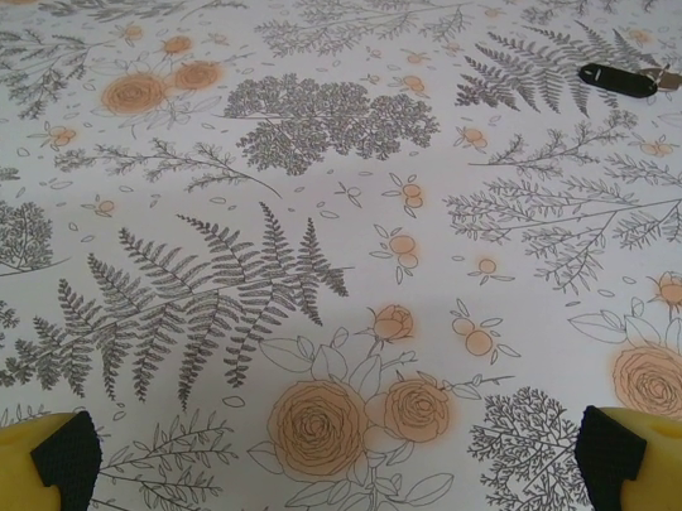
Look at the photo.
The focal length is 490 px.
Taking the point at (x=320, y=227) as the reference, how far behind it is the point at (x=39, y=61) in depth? 70mm
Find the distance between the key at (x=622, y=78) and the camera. 329mm
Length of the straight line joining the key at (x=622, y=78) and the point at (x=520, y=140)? 99mm
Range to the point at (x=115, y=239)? 245mm
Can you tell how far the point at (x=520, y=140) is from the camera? 297mm
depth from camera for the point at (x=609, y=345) 224mm
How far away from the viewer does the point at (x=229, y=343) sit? 217mm
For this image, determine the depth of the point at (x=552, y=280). 242mm
